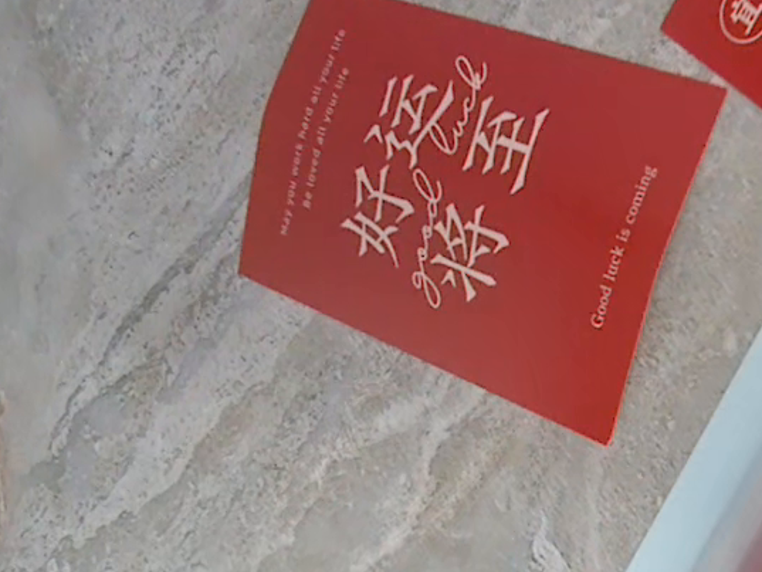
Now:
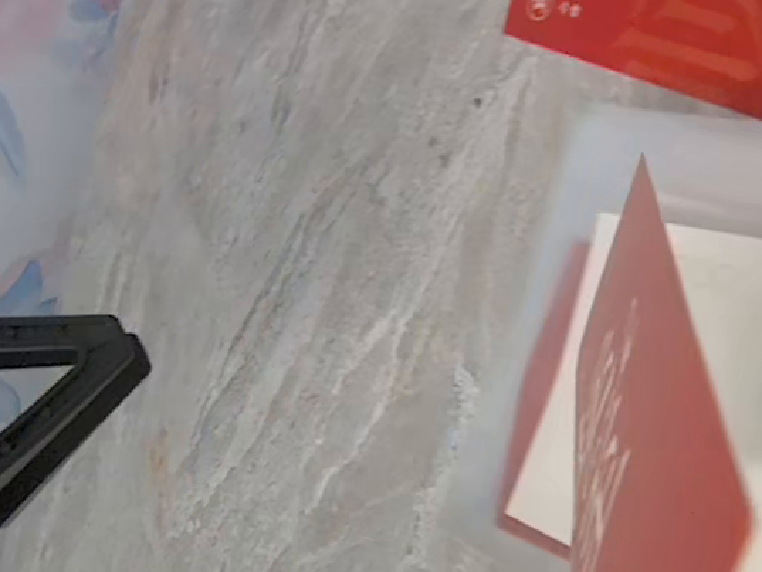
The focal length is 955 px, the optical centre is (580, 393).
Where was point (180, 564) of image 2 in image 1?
out of view
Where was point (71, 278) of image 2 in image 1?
out of view
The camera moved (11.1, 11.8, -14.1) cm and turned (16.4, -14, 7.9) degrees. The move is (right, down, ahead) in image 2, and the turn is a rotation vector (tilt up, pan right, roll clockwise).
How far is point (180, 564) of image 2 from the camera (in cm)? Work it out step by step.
In image 1: out of view, so can't triangulate
Estimated depth ≈ 49.3 cm
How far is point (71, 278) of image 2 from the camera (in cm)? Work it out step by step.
In image 1: out of view, so can't triangulate
Estimated depth ≈ 65.3 cm
